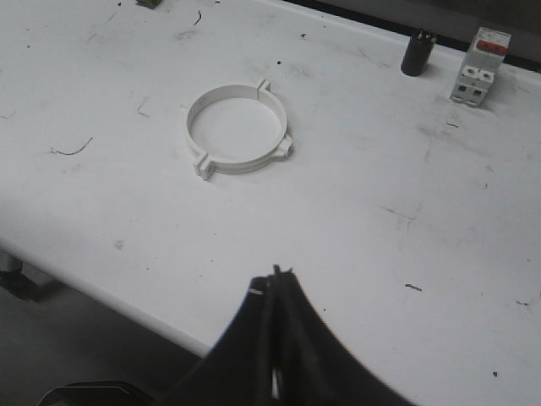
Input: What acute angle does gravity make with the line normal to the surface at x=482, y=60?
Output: approx. 88°
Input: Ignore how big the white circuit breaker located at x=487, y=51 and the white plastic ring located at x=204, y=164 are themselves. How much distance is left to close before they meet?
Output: approx. 20.2 cm
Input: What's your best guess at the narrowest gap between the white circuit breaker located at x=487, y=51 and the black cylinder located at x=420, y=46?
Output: approx. 3.8 cm
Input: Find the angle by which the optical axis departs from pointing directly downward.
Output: approx. 30°
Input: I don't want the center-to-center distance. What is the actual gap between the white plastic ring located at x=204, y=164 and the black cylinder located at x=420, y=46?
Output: approx. 17.0 cm
